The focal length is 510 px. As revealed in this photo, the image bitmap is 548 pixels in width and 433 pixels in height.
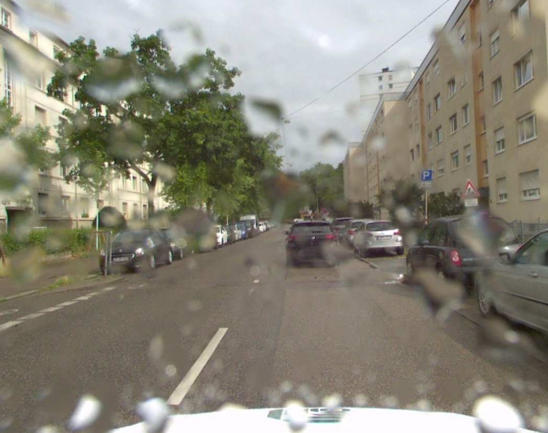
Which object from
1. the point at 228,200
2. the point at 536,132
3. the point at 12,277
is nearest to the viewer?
the point at 12,277

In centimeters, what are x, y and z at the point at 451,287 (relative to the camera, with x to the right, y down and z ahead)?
(352, 137, 975)

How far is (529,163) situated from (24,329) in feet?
75.6

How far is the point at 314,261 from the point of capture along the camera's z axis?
52.0 ft

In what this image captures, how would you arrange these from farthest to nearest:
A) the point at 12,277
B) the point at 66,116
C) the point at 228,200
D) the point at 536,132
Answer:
the point at 228,200
the point at 66,116
the point at 536,132
the point at 12,277

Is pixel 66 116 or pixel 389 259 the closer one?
pixel 389 259

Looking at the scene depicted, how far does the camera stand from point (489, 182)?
97.8 feet

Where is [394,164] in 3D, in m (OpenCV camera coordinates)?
(14.32, -5.96, 58.63)

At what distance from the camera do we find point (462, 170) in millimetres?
35724

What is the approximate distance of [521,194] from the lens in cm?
2498

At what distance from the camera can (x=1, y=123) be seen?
17550 millimetres

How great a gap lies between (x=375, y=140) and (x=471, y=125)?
37.4 meters

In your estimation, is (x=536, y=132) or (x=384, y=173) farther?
(x=384, y=173)

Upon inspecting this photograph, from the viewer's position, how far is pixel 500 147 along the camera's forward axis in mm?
28435

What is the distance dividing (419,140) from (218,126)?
2892 centimetres

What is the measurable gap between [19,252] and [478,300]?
18.3 m

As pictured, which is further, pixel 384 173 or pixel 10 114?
pixel 384 173

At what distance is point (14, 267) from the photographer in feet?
57.9

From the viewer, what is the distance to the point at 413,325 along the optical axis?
22.9 ft

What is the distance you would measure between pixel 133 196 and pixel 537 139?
1742 inches

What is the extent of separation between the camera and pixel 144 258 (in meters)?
16.8

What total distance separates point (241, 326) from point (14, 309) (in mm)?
4961

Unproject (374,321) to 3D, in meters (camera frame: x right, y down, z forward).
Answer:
(1.51, 1.53, 7.38)
